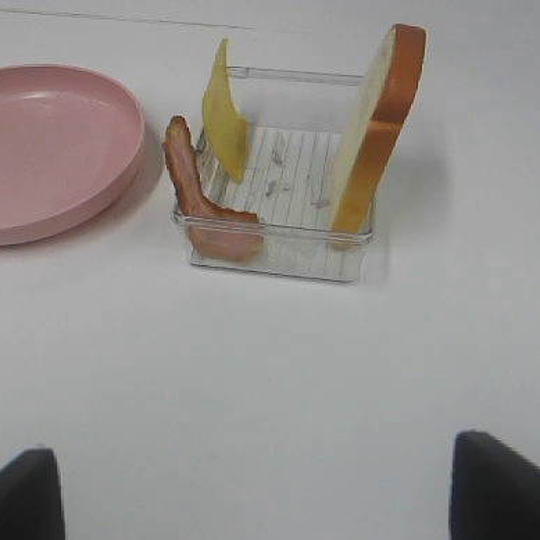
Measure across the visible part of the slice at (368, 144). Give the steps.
Physical span ~ 13.3 cm
Endpoints: (337, 231), (411, 26)
Apparent span = sqrt((411 - 337)**2 + (231 - 26)**2) = 218 px
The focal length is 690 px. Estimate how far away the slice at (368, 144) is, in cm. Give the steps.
Depth = focal length * physical span / apparent span = 690 * 13.3 / 218 = 42.1 cm
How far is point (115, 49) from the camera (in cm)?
67.5
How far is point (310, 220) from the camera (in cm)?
51.9
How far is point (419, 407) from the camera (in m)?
0.41
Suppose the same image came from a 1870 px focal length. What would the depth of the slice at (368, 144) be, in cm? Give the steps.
Depth = focal length * physical span / apparent span = 1870 * 13.3 / 218 = 114.1 cm
